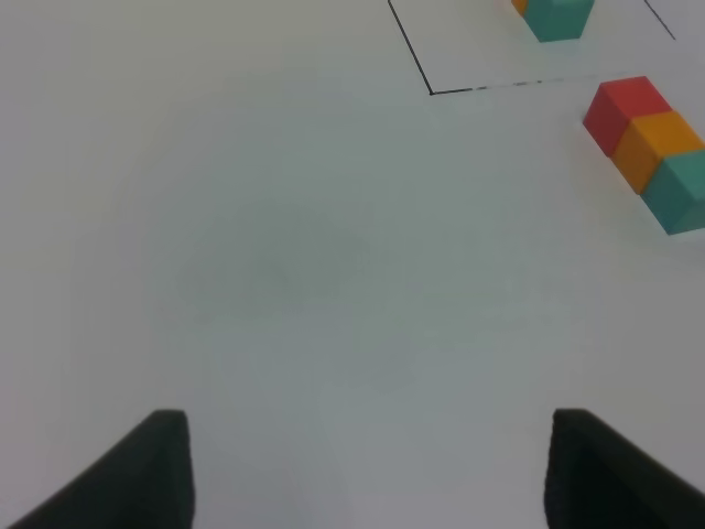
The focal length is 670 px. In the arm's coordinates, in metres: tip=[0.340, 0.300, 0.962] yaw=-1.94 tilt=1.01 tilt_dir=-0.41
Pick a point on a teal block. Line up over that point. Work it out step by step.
Teal block: pixel (674, 195)
Where the gripper would land: below the picture
Offset right in the picture ≈ 0.219 m
Offset up in the picture ≈ 0.243 m
Picture right, in the arm's axes = (cos(yaw), sin(yaw)) = (cos(-1.94), sin(-1.94)) = (-0.361, -0.933)
Picture up, in the arm's axes = (-sin(yaw), cos(yaw)) = (0.933, -0.361)
Move = offset right × picture right + offset up × picture up = 0.219 × (-0.361, -0.933) + 0.243 × (0.933, -0.361) = (0.148, -0.292) m
New position = tip + move = (0.340, 0.300) + (0.148, -0.292) = (0.488, 0.008) m
Length of the move = √(0.148² + (-0.292)²) = 0.327 m
Lined up before moving (within 0.02 m)? 0.327 ≥ 0.02, so no
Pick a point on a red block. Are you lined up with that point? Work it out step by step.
Red block: pixel (622, 99)
Where the gripper would land: below the picture
Offset right in the picture ≈ 0.201 m
Offset up in the picture ≈ 0.324 m
Picture right, in the arm's axes = (cos(yaw), sin(yaw)) = (cos(-1.94), sin(-1.94)) = (-0.361, -0.933)
Picture up, in the arm's axes = (-sin(yaw), cos(yaw)) = (0.933, -0.361)
Move = offset right × picture right + offset up × picture up = 0.201 × (-0.361, -0.933) + 0.324 × (0.933, -0.361) = (0.230, -0.304) m
New position = tip + move = (0.340, 0.300) + (0.230, -0.304) = (0.570, -0.004) m
Length of the move = √(0.230² + (-0.304)²) = 0.381 m
Lined up (within 0.02 m)? 0.381 ≥ 0.02, so no
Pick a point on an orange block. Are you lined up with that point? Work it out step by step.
Orange block: pixel (654, 137)
Where the gripper would land: below the picture
Offset right in the picture ≈ 0.212 m
Offset up in the picture ≈ 0.286 m
Picture right, in the arm's axes = (cos(yaw), sin(yaw)) = (cos(-1.94), sin(-1.94)) = (-0.361, -0.933)
Picture up, in the arm's axes = (-sin(yaw), cos(yaw)) = (0.933, -0.361)
Move = offset right × picture right + offset up × picture up = 0.212 × (-0.361, -0.933) + 0.286 × (0.933, -0.361) = (0.190, -0.301) m
New position = tip + move = (0.340, 0.300) + (0.190, -0.301) = (0.530, -0.001) m
Length of the move = √(0.190² + (-0.301)²) = 0.356 m
Lined up (within 0.02 m)? 0.356 ≥ 0.02, so no
